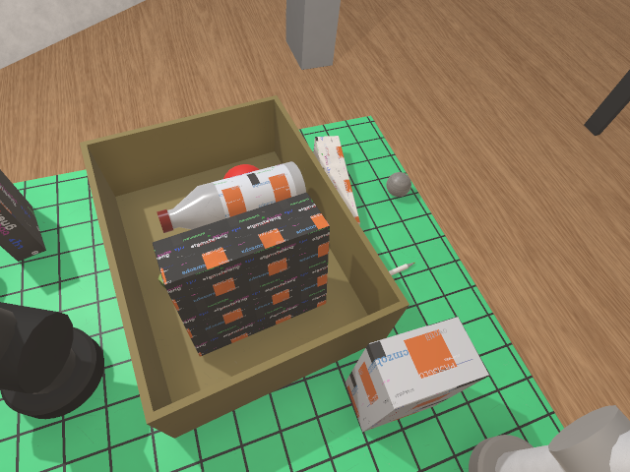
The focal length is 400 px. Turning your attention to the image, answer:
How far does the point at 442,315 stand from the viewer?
589mm

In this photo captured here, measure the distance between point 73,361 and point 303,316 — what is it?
291mm

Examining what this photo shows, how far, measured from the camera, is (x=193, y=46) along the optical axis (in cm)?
245.8

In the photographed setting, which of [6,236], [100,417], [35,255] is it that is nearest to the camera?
[100,417]

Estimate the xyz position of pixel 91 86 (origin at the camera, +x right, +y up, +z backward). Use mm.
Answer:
(-1236, 828, -2192)

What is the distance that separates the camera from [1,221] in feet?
1.70

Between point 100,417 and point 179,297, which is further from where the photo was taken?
point 100,417

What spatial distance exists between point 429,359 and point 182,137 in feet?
1.58

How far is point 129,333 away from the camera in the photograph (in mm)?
420

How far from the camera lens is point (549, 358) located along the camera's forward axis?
154.4 cm

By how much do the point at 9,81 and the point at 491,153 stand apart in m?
2.65

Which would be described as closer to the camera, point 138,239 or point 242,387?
point 242,387

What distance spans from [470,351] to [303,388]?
226mm

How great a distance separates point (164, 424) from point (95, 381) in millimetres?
145

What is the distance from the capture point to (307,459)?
18.69 inches

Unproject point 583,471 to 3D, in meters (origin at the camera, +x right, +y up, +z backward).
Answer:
(0.207, -0.182, -0.306)

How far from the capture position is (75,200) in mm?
651

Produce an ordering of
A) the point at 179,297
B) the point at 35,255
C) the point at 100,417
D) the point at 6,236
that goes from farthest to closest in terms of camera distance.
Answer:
the point at 35,255
the point at 6,236
the point at 100,417
the point at 179,297

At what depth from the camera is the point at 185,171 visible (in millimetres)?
681

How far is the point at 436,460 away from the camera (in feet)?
1.59

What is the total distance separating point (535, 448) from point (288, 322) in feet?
1.05

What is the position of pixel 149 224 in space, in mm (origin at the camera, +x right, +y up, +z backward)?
(-264, 18, -632)

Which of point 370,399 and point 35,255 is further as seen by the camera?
point 35,255
